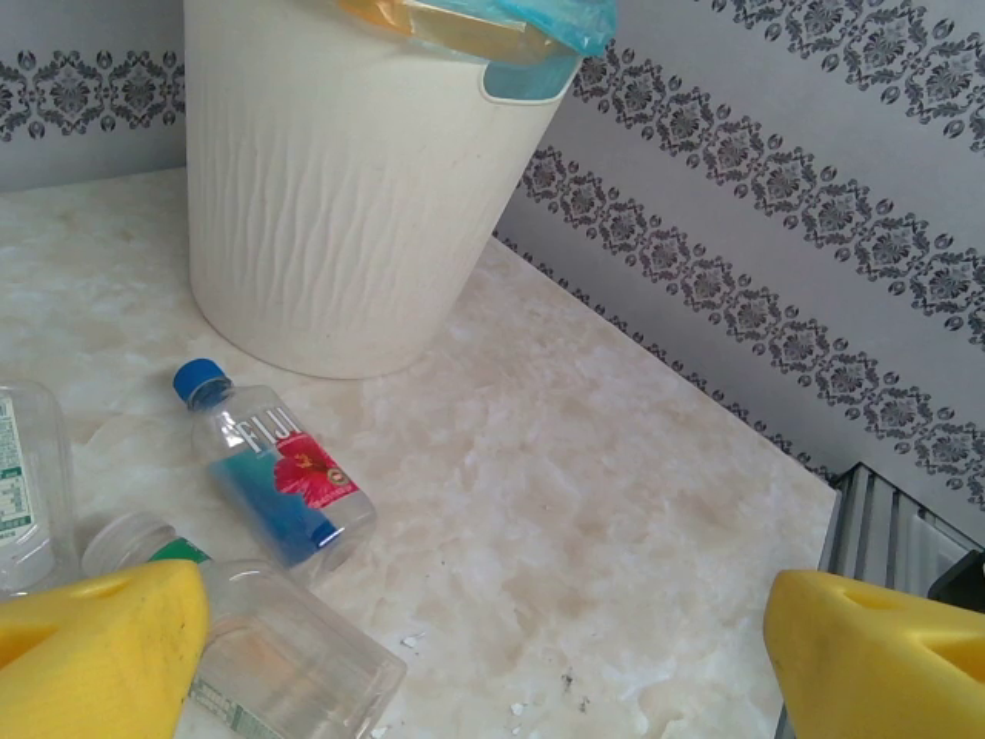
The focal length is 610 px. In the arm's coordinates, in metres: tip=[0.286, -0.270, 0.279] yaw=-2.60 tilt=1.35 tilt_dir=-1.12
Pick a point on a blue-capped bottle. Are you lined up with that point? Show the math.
Blue-capped bottle: pixel (277, 479)
Spot straight below the gripper: below the picture
Offset right in the picture ≈ -0.047 m
Offset up in the picture ≈ 0.171 m
Picture right, in the arm's axes = (cos(yaw), sin(yaw)) = (cos(-2.60), sin(-2.60)) = (-0.857, -0.516)
Picture up, in the arm's axes = (-sin(yaw), cos(yaw)) = (0.516, -0.857)
Move = offset right · picture right + offset up · picture up = -0.047 · (-0.857, -0.516) + 0.171 · (0.516, -0.857) = (0.129, -0.122) m
Target = tip + move = (0.286, -0.270) + (0.129, -0.122) = (0.415, -0.392) m
Length of the move = √(0.129² + (-0.122)²) = 0.178 m
Lined up (within 0.02 m)? 0.178 ≥ 0.02, so no
